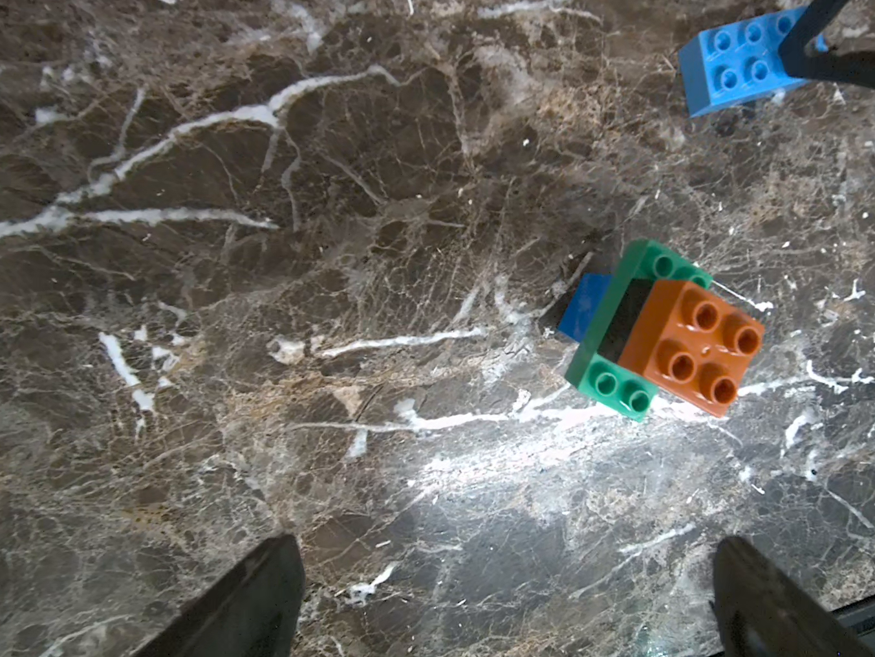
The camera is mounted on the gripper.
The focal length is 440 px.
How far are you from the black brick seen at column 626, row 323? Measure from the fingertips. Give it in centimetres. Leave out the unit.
9.5
